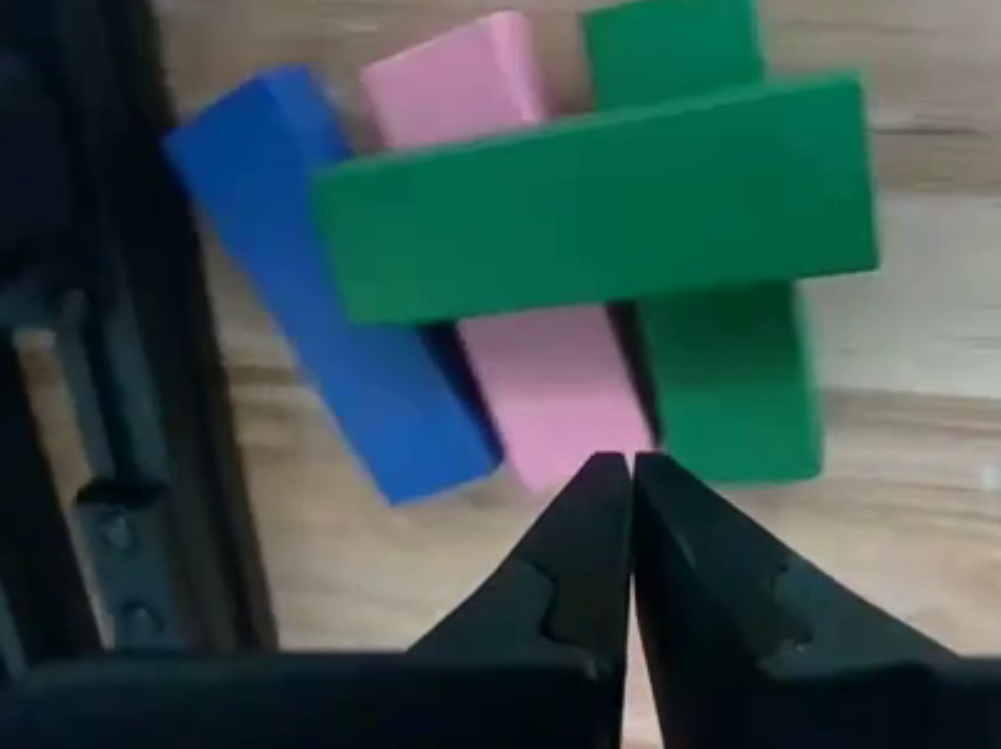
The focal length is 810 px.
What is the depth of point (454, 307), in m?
0.12
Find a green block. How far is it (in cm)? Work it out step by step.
Position in the image: (568, 212)
Opposite edges: (323, 238), (867, 170)
Size in pixels = √((867 - 323)² + (238 - 170)²) = 548 px
True size ≈ 7.7 cm
Distance from the camera = focal length · true size / size in pixels = 810 · 7.7 / 548 = 11.4 cm
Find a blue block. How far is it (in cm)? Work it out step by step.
Position in the image: (247, 150)
Opposite edges: (228, 96), (459, 480)
Size in pixels = √((459 - 228)² + (480 - 96)²) = 448 px
True size ≈ 7.7 cm
Distance from the camera = focal length · true size / size in pixels = 810 · 7.7 / 448 = 13.9 cm
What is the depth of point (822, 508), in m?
0.15
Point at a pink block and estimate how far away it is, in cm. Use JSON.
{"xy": [459, 88], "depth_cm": 11.7}
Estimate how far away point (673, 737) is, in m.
0.08
